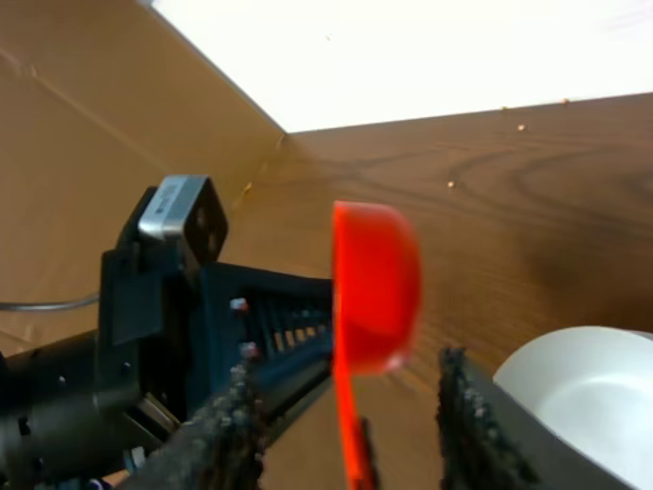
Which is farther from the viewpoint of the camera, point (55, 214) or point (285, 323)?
point (55, 214)

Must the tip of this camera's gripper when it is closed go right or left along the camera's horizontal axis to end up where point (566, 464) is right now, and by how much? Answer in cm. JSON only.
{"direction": "right", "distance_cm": 3.0}

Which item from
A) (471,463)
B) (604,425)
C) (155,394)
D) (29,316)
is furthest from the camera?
(29,316)

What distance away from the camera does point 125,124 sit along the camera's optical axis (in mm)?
799

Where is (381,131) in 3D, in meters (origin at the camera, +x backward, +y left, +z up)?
(-0.698, -0.088, 0.180)

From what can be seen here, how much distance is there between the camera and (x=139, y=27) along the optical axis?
0.784 m

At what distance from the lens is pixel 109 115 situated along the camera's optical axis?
78.1 cm

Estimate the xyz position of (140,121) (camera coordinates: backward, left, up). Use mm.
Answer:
(-811, 340, 226)

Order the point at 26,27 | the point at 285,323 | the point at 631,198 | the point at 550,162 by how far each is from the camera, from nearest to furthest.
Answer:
the point at 285,323, the point at 631,198, the point at 550,162, the point at 26,27

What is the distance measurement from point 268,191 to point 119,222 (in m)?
0.281

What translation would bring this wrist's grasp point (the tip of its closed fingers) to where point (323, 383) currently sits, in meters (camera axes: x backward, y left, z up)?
(-0.080, 0.003, -0.020)

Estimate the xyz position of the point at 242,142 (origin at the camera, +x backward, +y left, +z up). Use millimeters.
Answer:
(-922, 174, 214)

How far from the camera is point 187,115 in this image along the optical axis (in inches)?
33.65

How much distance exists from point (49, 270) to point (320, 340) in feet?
2.521

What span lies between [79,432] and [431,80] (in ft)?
1.760

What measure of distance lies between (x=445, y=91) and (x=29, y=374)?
537 mm

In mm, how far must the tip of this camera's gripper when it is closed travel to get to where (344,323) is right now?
35

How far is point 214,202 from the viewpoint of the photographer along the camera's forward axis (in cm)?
23.4

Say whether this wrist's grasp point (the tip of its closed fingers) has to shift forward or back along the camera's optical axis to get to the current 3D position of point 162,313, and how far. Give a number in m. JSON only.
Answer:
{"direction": "forward", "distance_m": 0.049}

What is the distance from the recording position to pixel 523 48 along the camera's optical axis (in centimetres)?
43.7

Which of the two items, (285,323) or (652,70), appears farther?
(652,70)

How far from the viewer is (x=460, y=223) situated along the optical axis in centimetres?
47.7

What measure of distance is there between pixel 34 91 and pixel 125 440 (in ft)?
2.507

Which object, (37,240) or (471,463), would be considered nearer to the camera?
(471,463)

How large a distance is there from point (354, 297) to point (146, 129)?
802 mm

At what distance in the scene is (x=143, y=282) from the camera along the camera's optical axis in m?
0.152

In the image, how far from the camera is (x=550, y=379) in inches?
10.85
